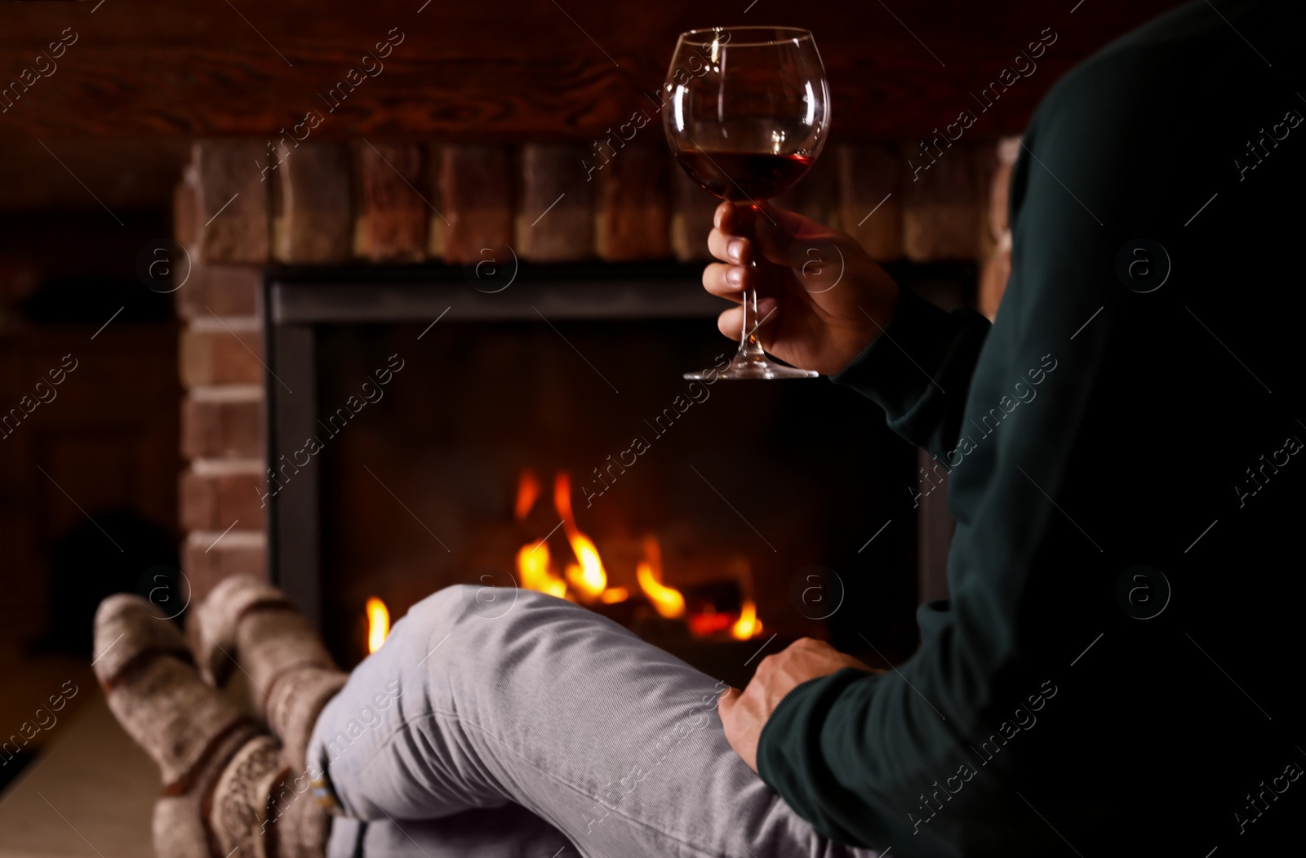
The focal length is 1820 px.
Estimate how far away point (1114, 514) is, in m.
0.862
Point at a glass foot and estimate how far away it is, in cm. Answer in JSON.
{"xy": [752, 371], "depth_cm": 120.2}
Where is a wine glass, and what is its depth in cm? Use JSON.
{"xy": [746, 136], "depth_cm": 116.7}
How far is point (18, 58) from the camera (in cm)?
162.5
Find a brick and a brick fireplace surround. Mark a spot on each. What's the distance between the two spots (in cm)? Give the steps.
Brick: pixel (238, 197), depth ≈ 173.4 cm
Brick fireplace surround: pixel (468, 224), depth ≈ 174.7 cm
Difference across the image ≈ 21.9 cm
Depth difference = 174.7 - 173.4 = 1.3 cm
Straight-line distance = sqrt(difference across the image^2 + depth difference^2) = sqrt(21.9^2 + 1.3^2) = 21.9 cm
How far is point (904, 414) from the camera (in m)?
1.188
